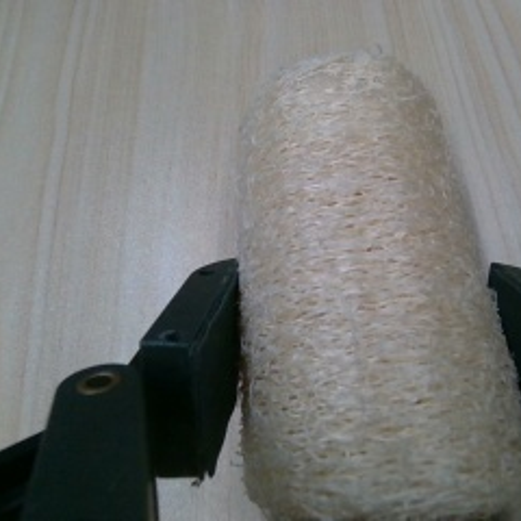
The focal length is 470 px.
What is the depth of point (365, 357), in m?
0.068
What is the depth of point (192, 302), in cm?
8.0
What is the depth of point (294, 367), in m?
0.071
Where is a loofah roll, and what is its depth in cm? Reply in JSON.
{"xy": [387, 435], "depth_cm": 6.4}
